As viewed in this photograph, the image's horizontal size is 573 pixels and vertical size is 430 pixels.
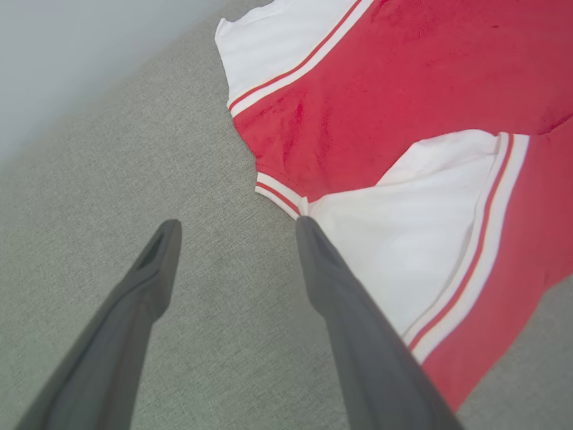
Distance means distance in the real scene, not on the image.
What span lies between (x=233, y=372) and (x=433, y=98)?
249mm

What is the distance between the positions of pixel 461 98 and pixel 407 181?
8.5 centimetres

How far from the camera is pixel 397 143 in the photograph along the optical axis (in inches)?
8.93

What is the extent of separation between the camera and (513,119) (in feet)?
0.73

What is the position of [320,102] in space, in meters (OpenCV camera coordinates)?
(0.028, -0.093, 0.244)

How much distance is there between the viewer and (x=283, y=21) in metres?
0.28

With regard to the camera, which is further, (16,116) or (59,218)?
(16,116)

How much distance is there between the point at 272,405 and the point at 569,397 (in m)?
0.18

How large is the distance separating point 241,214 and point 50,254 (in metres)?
0.18

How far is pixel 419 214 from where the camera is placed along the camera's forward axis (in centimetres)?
20.6

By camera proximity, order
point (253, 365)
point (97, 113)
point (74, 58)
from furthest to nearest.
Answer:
point (74, 58)
point (97, 113)
point (253, 365)

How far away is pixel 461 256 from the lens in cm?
19.8

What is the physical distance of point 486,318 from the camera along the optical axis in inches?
7.43

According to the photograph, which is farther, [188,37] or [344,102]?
[188,37]

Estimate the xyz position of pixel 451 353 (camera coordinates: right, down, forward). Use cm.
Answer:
(9.8, 8.3, 18.6)

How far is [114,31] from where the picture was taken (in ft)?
1.25

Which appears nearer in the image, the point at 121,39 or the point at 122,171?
the point at 122,171

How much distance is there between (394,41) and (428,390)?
0.28 meters

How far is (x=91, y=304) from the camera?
22.0 centimetres

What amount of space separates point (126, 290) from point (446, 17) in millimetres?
320

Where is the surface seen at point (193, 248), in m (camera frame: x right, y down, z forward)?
(-0.072, 0.026, 0.222)

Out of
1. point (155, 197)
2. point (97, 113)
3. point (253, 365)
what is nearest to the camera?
point (253, 365)

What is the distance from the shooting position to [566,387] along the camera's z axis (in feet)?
0.62
